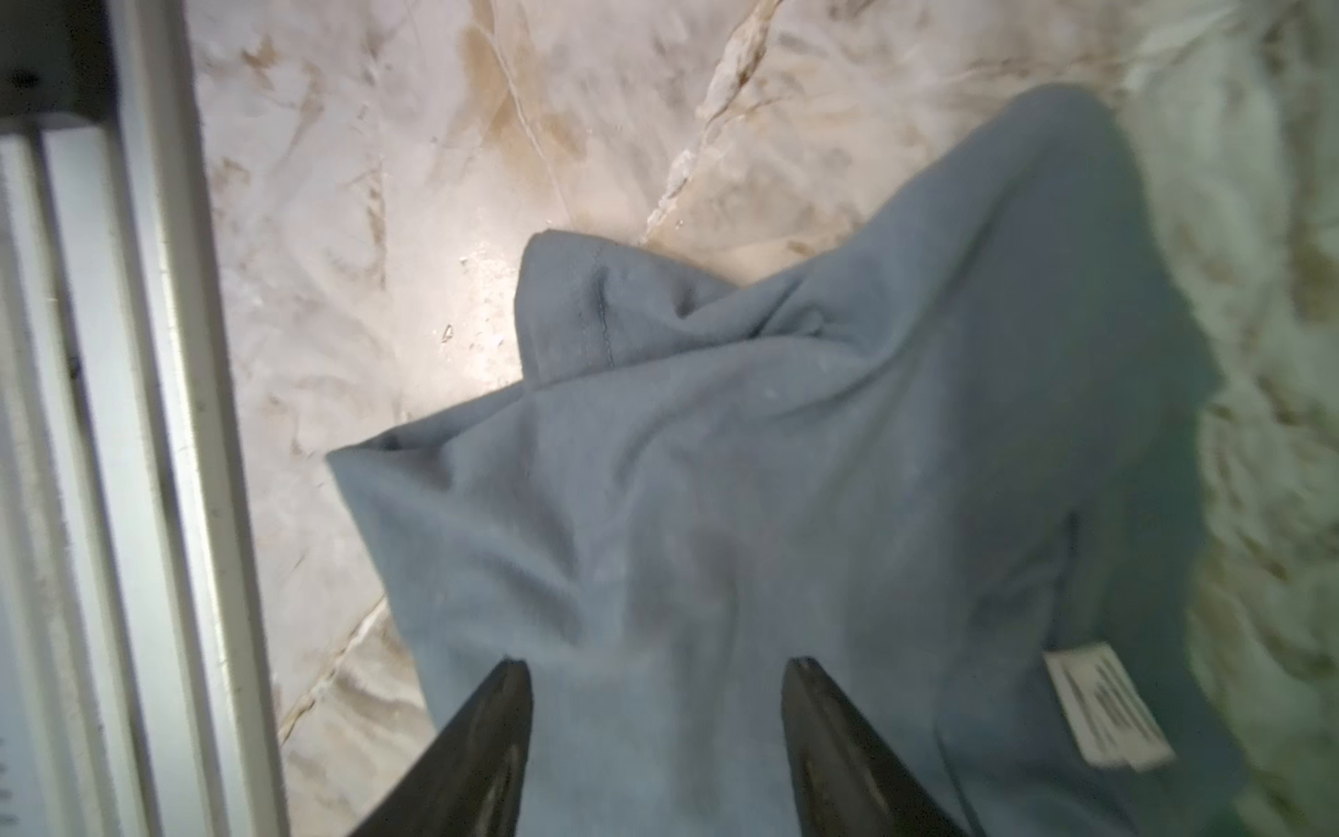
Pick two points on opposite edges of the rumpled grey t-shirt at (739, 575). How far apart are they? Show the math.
True span ≈ 24.6 cm
Opposite edges: (417, 669), (1195, 443)
Span in the image = √((1195 − 417)² + (669 − 443)²) = 810 px
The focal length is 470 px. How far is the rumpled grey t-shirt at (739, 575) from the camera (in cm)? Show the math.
Depth = focal length × true span / span in the image = 470 × 24.6 / 810 = 14.3 cm
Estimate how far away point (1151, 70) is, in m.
0.127
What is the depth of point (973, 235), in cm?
12.1
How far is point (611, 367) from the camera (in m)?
0.144
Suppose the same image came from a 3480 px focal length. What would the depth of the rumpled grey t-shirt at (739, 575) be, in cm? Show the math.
Depth = focal length × true span / span in the image = 3480 × 24.6 / 810 = 105.7 cm
